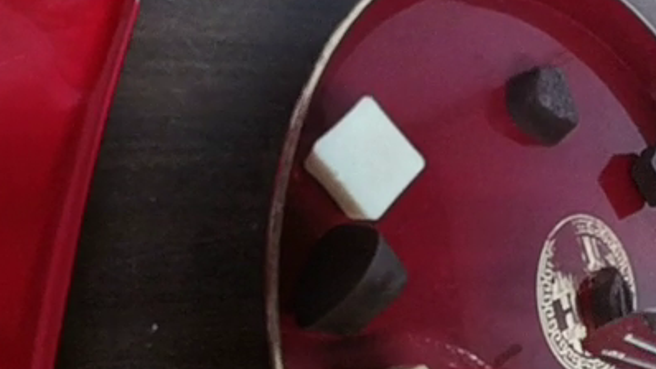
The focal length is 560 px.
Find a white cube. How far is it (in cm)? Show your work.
Position in the image: (365, 162)
Opposite edges: (331, 127), (398, 197)
Size in pixels = √((398 - 331)² + (197 - 127)²) = 97 px
Physical size ≈ 2.8 cm
Depth = focal length × physical size / size in pixels = 560 × 2.8 / 97 = 16.2 cm
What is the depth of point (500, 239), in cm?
20.1
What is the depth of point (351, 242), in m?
0.14
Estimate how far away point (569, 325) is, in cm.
21.2
